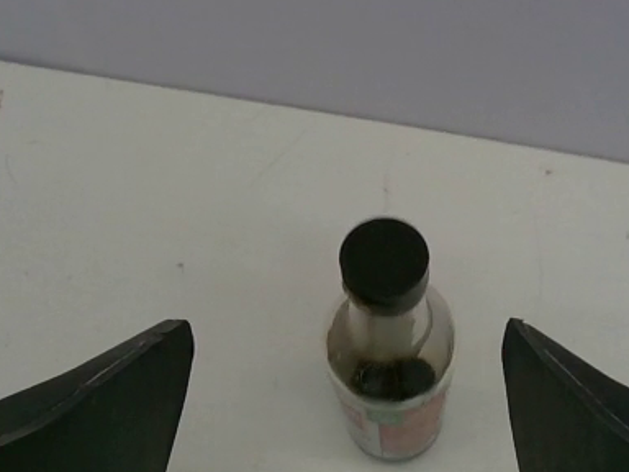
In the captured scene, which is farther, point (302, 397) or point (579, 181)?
point (579, 181)

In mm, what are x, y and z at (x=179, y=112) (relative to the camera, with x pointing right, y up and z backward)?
(-120, 111, -595)

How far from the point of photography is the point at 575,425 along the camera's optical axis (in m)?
0.093

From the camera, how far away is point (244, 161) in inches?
22.04

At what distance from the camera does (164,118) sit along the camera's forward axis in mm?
594

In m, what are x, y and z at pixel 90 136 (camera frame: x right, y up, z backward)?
(-0.198, 0.088, -0.594)

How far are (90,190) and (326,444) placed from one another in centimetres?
29.8

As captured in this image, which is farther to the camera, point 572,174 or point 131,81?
point 131,81

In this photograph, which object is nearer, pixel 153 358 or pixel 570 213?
pixel 153 358

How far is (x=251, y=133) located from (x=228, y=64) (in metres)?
0.060

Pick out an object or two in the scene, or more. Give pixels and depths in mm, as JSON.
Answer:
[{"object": "bottle", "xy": [389, 364], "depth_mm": 274}]

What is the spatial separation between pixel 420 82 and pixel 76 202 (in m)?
0.303

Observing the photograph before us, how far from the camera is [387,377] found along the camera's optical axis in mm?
280

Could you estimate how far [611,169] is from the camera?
0.510 m

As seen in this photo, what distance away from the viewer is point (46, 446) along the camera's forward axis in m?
0.088

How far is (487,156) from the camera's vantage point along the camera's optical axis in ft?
1.744

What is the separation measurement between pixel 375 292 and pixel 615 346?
0.298 metres

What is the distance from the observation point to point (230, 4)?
19.75 inches
